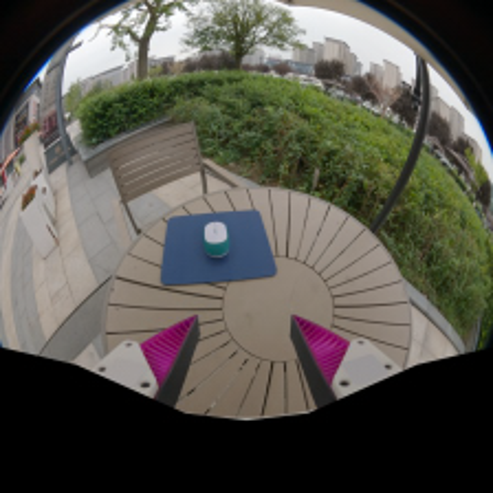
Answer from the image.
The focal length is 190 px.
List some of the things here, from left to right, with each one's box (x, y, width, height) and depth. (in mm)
- brown slatted chair: [108, 123, 132, 110], 768 mm
- blue placemat: [161, 211, 116, 75], 444 mm
- teal and white container: [205, 222, 24, 36], 407 mm

